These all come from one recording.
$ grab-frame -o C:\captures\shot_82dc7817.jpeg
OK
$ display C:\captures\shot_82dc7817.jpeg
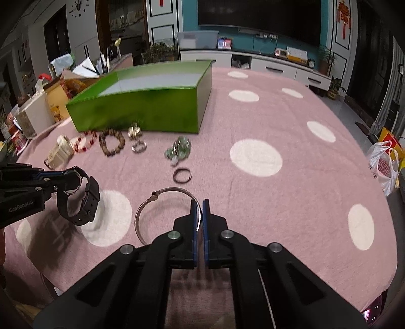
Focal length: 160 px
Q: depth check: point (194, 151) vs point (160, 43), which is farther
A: point (160, 43)
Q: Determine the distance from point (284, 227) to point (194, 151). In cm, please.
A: roughly 14.6 centimetres
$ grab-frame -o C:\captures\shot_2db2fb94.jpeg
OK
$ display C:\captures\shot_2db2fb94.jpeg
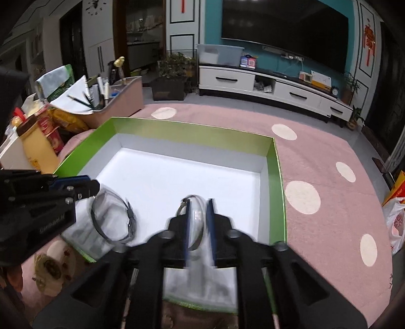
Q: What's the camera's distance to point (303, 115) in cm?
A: roughly 153.9 centimetres
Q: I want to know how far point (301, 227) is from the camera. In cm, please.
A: roughly 17.6 centimetres
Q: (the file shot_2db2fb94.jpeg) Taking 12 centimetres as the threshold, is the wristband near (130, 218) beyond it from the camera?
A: yep
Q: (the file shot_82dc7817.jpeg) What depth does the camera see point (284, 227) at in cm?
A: roughly 13.1 centimetres
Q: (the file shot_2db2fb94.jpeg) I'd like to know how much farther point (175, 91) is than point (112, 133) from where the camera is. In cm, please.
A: roughly 129.3 centimetres
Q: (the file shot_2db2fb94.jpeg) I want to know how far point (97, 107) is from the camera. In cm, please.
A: roughly 32.5 centimetres
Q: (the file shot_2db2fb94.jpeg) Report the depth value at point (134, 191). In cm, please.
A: roughly 21.9 centimetres
